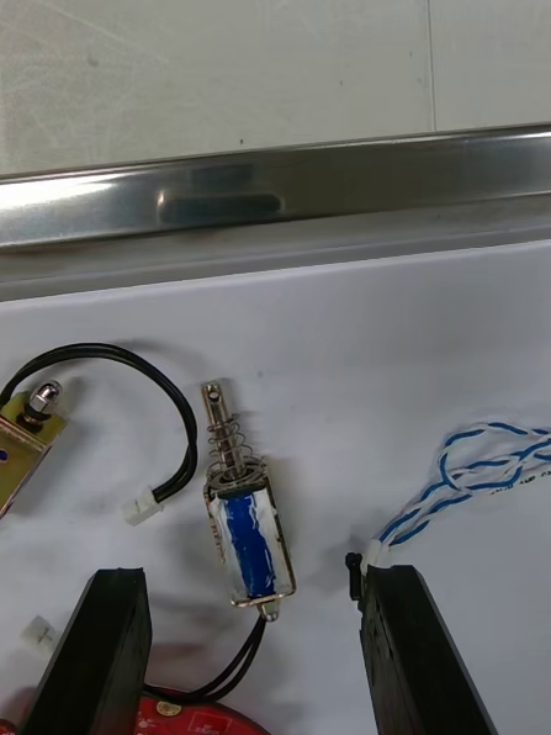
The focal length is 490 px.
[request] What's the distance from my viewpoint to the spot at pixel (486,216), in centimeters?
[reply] Approximately 10 centimeters.
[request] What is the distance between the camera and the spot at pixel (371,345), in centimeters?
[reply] Approximately 12 centimeters.
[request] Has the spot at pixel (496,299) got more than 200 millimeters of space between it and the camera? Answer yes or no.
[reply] No
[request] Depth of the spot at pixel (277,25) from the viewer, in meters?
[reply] Maybe 0.10 meters.
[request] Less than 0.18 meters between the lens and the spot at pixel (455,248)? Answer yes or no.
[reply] Yes
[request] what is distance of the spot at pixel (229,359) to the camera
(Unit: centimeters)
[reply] That's 12 centimeters.
